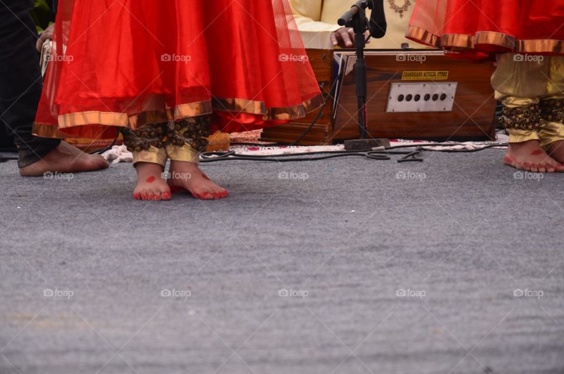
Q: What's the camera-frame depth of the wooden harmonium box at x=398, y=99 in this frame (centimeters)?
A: 335.1 centimeters
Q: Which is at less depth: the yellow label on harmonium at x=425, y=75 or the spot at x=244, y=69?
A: the spot at x=244, y=69
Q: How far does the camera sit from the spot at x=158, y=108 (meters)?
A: 2.350 meters
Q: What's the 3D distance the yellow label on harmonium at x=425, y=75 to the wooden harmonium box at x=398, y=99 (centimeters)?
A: 11.0 centimeters
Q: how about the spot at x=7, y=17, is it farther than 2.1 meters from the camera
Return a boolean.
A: true
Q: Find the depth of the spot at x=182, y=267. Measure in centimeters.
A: 192.5 centimeters
